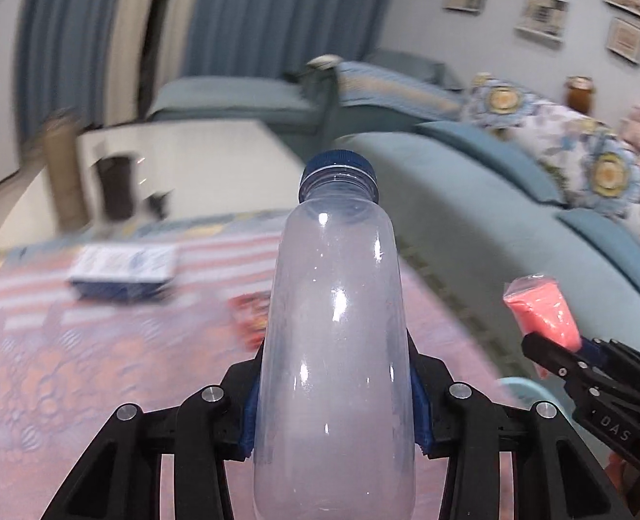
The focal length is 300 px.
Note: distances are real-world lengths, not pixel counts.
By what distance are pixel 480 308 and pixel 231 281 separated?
1.870ft

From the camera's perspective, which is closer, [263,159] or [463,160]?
[263,159]

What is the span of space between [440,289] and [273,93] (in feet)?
4.026

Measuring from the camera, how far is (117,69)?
1.397m

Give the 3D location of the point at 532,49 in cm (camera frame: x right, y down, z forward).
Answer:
(111.7, -114.7, 99.5)

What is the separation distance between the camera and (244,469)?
194mm

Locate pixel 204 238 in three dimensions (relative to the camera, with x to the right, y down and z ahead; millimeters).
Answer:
(-171, -32, 418)

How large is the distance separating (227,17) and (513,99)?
1.904 metres

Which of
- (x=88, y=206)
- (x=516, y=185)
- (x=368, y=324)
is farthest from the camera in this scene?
(x=516, y=185)

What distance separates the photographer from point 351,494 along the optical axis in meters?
0.061

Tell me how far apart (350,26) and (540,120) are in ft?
5.898

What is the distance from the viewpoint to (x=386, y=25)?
6.302 feet

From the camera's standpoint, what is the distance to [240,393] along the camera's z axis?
0.082 metres

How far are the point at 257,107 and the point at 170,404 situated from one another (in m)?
1.143

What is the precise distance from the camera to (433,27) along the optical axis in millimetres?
1535

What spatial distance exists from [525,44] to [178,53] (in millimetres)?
2202

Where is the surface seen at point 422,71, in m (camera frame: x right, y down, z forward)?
(0.629, -1.206, 1.548)

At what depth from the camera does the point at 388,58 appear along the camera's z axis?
5.949ft

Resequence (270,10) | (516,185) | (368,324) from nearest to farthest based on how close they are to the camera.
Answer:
(368,324) < (516,185) < (270,10)

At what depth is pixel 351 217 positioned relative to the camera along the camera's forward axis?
0.385 feet

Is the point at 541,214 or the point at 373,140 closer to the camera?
the point at 541,214

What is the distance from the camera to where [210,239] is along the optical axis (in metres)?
0.418
